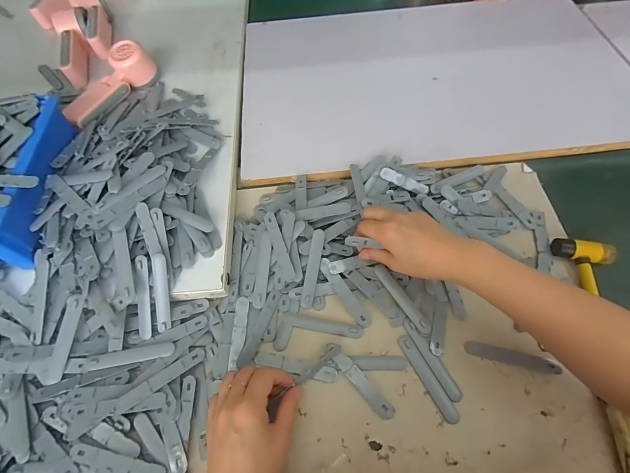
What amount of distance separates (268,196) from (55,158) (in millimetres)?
271

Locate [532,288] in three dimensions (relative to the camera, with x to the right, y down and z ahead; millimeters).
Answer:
(186, 44, 279)

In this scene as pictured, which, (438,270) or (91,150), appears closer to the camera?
(438,270)

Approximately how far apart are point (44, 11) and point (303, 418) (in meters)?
0.836

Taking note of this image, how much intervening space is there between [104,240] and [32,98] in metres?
0.220

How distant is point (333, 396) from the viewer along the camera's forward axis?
0.346 m

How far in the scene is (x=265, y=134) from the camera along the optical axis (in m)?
0.511

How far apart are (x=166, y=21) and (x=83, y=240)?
0.523 m

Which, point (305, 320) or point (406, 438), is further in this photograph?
point (305, 320)

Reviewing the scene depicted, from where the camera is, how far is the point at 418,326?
37.0 centimetres

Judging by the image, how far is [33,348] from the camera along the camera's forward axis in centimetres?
35.1

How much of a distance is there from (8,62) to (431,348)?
2.737ft

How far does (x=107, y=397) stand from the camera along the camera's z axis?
339mm

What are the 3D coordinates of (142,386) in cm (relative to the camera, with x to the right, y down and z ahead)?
(-17.8, 15.4, 33.7)

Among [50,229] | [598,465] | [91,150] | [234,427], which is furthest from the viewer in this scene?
[91,150]

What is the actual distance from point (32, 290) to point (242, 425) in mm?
298

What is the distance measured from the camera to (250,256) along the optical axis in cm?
40.9

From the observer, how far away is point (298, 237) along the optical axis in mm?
413

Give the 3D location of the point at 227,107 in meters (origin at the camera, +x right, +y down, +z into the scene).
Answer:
(-0.139, -0.204, 0.519)

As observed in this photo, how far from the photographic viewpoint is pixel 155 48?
1.974ft

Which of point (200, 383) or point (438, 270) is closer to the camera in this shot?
point (438, 270)

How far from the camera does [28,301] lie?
371mm

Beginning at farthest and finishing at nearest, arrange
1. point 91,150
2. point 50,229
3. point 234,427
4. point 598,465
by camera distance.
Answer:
1. point 91,150
2. point 50,229
3. point 598,465
4. point 234,427
